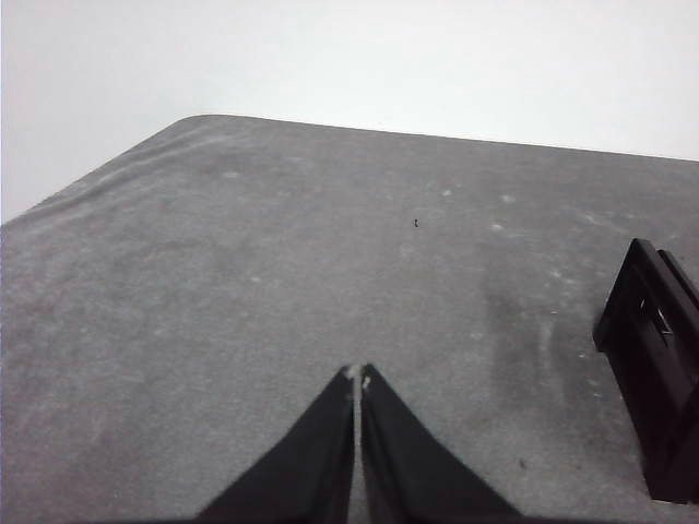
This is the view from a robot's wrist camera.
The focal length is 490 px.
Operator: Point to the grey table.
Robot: (274,251)
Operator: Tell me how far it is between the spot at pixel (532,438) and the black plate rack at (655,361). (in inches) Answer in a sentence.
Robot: The Euclidean distance from the spot at pixel (532,438) to the black plate rack at (655,361) measures 3.0 inches.
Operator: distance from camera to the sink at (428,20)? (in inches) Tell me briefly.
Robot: I don't see any sink in this image.
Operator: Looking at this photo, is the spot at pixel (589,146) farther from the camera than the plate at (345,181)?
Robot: This photo doesn't show any plate.
